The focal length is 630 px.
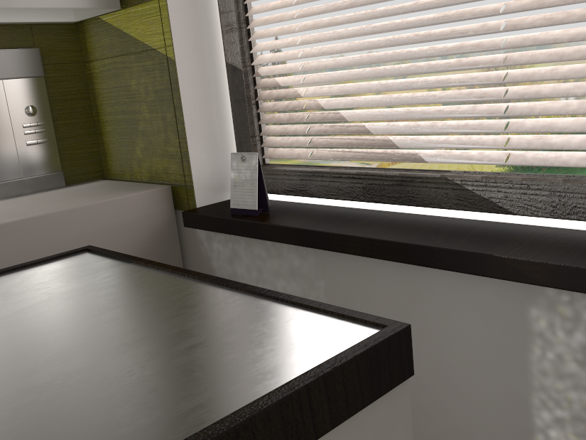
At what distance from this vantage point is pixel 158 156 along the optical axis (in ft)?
6.66

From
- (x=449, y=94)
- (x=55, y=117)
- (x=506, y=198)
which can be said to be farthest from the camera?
(x=55, y=117)

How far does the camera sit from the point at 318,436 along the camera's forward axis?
1.71 feet

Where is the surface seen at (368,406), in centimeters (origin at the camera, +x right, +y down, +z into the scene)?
(7, 17, 57)

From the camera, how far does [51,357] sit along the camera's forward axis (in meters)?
0.63

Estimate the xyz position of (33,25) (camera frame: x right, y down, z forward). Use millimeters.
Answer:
(-854, -639, 2113)

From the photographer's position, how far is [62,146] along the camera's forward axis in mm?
2214

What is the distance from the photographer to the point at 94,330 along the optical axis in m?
0.69

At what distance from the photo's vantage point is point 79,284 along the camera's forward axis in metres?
0.87

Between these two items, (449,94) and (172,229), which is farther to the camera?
(172,229)

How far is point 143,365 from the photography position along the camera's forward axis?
1.93ft

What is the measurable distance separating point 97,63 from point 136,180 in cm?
42

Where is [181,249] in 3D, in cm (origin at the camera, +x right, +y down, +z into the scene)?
(-36, 10, 207)

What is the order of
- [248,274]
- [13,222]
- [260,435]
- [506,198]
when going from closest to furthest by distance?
[260,435] < [506,198] < [13,222] < [248,274]

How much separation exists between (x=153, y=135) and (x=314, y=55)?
622 mm

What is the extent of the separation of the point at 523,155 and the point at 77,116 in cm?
155

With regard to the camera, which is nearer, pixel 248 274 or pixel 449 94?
pixel 449 94

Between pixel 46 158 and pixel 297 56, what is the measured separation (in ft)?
3.19

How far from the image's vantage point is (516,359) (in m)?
1.24

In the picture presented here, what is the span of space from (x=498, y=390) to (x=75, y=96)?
67.0 inches

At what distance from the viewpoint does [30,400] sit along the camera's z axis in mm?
543

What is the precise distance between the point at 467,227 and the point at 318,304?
791mm

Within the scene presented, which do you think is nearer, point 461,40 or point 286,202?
point 286,202
